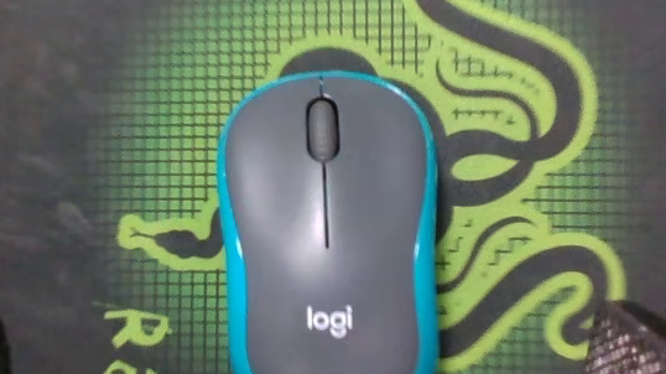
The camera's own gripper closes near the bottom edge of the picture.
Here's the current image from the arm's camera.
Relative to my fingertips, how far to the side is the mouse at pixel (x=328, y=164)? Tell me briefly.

It's 1.1 cm right.

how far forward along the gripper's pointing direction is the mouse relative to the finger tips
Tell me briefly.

It's 7.3 cm.

